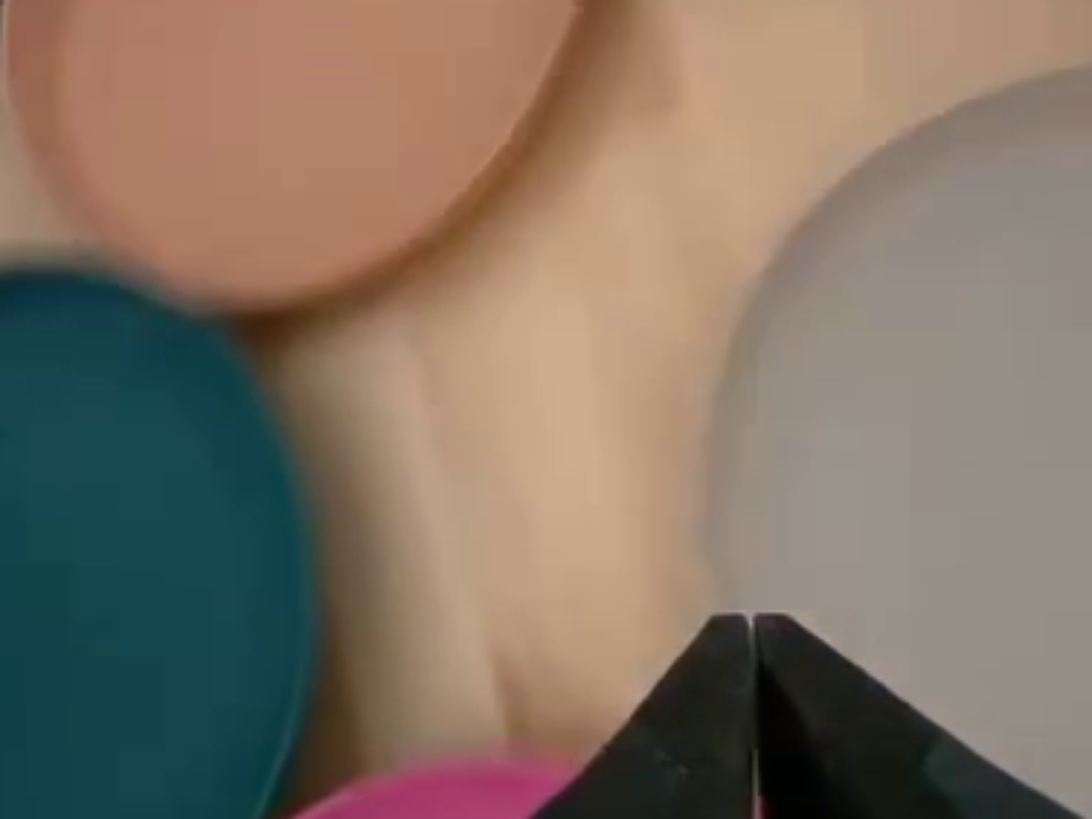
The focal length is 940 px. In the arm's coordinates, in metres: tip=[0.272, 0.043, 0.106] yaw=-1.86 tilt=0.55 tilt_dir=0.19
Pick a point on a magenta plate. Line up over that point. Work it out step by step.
Magenta plate: pixel (445, 814)
Going straight down, the gripper lands at: (850, 625)
Gap right in the image ≈ -0.098 m
Gap up in the image ≈ -0.047 m
Image right, in the arm's axes = (cos(yaw), sin(yaw)) = (cos(-1.86), sin(-1.86)) = (-0.285, -0.958)
Image up, in the arm's axes = (-sin(yaw), cos(yaw)) = (0.958, -0.285)
Move = gap right × image right + gap up × image up = -0.098 × (-0.285, -0.958) + (-0.047) × (0.958, -0.285) = (-0.017, 0.107) m
New position = tip + move = (0.272, 0.043) + (-0.017, 0.107) = (0.255, 0.150) m
Length of the move = √((-0.017)² + 0.107²) = 0.108 m
Already lined up (within 0.02 m)? 0.108 ≥ 0.02, so no
